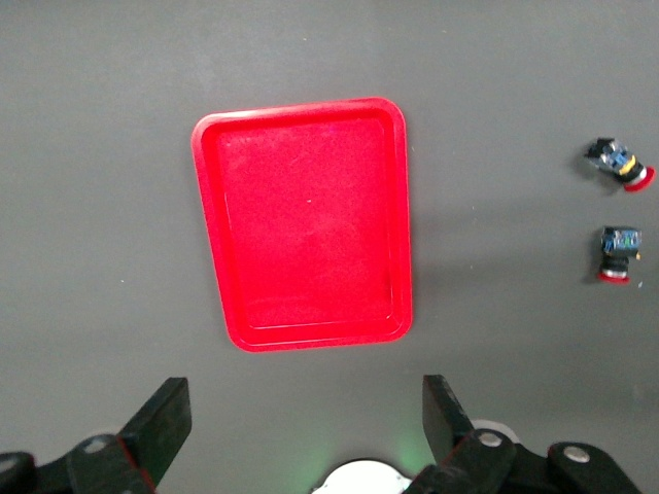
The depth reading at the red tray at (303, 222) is 0.548 m.
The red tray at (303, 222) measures 0.269 m across.
